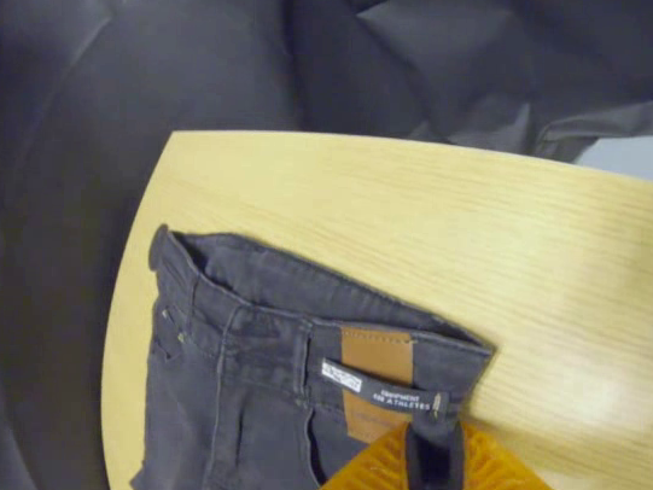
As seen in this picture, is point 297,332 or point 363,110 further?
point 363,110

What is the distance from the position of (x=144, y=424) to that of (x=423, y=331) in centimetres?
36.1

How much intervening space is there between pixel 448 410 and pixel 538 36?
0.73 metres

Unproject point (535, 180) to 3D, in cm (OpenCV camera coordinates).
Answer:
(8.6, -3.2, 14.3)

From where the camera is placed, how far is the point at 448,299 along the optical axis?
6.14 inches

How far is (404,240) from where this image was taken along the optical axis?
17.9cm

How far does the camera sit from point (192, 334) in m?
0.27

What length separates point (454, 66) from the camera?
26.45 inches

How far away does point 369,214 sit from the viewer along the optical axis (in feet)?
0.65

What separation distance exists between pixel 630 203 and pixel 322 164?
17.2 centimetres

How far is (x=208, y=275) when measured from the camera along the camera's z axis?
27.3 cm

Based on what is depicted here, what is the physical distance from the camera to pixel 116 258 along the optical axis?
51.2 centimetres

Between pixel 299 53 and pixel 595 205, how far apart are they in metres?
0.57

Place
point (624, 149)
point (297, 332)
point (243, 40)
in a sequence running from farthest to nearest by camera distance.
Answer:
point (624, 149) > point (243, 40) > point (297, 332)

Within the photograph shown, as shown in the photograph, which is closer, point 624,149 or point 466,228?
point 466,228

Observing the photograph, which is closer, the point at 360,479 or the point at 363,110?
the point at 360,479

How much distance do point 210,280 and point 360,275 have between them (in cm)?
12.5

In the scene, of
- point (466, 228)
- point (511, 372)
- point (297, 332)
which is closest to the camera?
point (511, 372)

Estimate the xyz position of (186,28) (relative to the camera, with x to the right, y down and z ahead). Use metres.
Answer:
(-0.224, -0.340, 0.443)

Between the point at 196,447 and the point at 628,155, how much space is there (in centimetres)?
95.3

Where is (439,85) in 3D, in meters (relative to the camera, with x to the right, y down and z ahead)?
(0.217, -0.387, 0.726)

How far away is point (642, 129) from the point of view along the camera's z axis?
60.5cm

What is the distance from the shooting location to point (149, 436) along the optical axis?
12.54 inches
